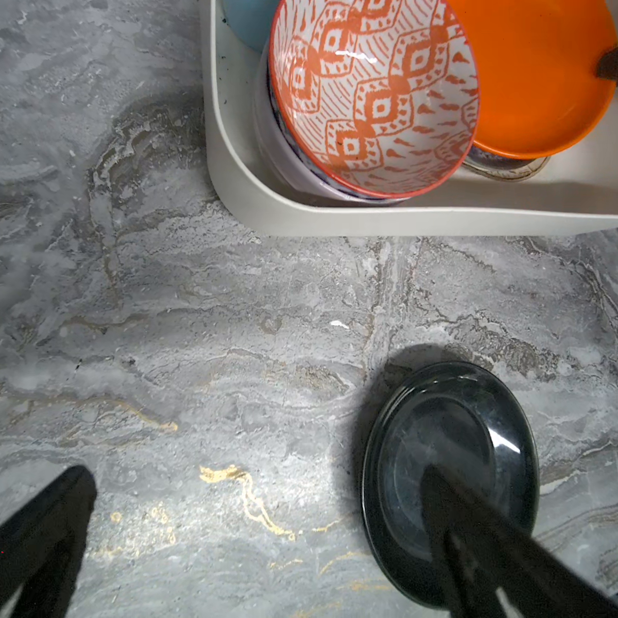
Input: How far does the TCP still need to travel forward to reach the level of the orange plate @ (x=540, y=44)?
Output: 25.6 cm.
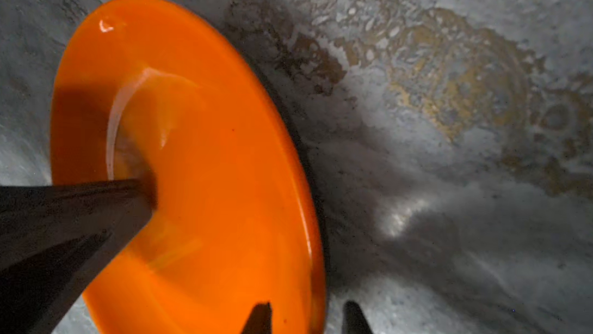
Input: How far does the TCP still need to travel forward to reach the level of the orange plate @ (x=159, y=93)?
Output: 7.1 cm.
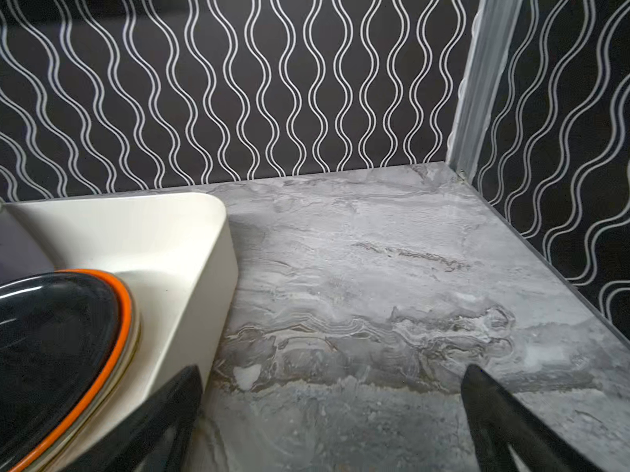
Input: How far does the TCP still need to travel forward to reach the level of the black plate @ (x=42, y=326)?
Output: 8.4 cm.
